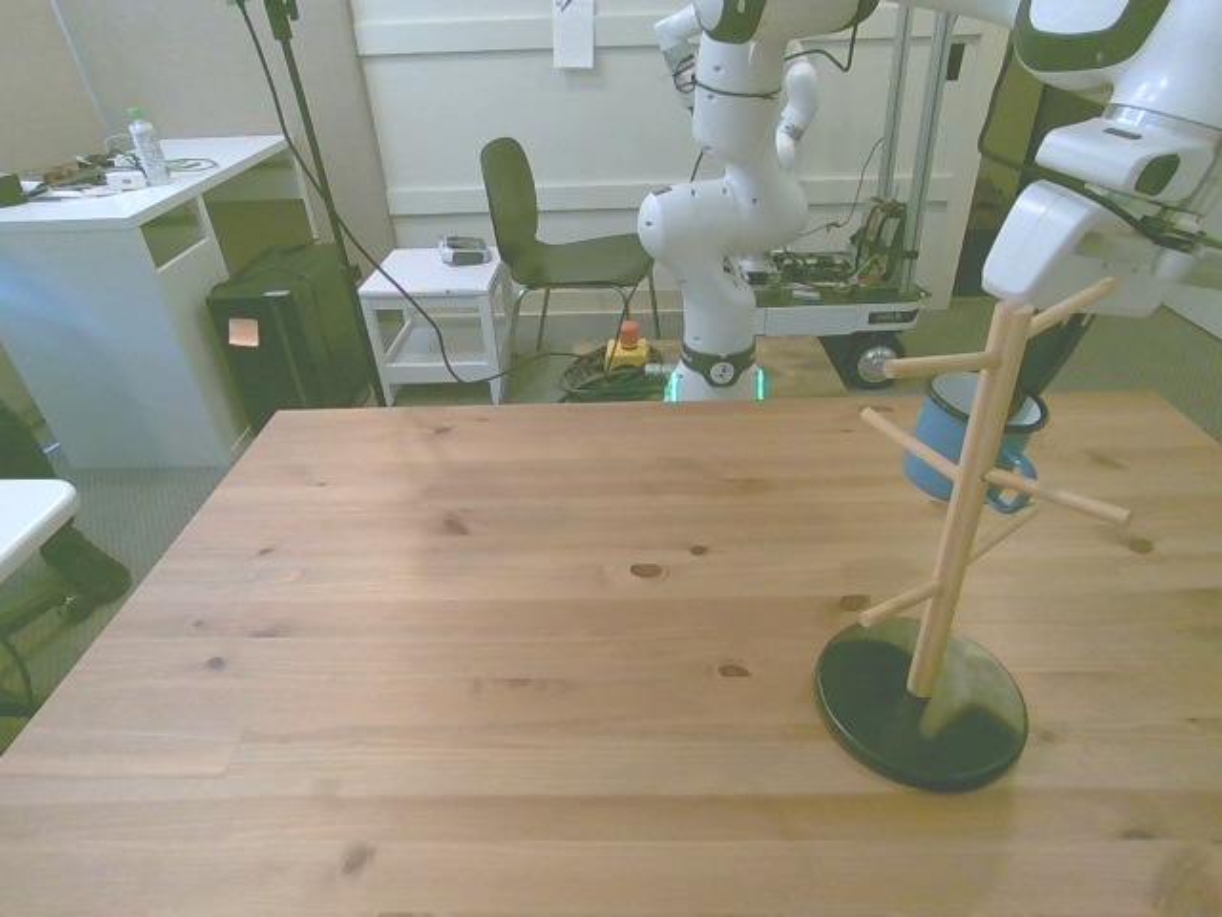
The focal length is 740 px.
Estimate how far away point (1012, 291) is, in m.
0.484
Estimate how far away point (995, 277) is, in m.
0.489
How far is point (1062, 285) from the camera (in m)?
0.490
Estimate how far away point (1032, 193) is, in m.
0.472
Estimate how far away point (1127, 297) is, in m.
0.542
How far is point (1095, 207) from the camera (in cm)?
44.7
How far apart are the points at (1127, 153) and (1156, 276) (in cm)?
15.3
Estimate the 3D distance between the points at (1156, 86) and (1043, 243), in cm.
11.5
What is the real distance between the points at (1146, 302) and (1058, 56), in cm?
19.5
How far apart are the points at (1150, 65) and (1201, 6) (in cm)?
3.6
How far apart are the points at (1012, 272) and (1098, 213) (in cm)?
5.5
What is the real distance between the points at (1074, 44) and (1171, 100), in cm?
7.4
